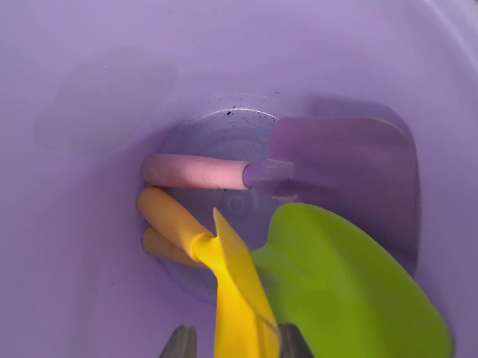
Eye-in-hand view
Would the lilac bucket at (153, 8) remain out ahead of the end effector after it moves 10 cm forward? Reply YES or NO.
NO.

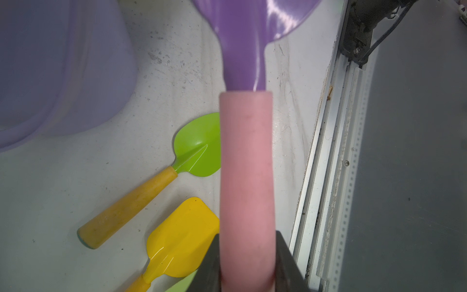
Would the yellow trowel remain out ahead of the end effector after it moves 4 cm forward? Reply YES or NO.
YES.

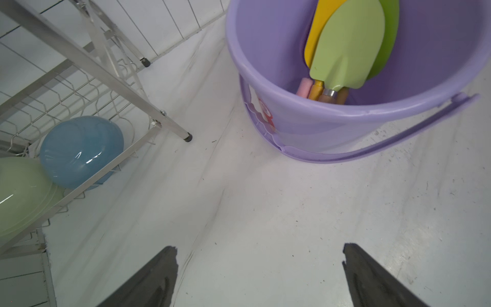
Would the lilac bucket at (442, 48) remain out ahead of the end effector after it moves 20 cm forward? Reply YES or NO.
NO.

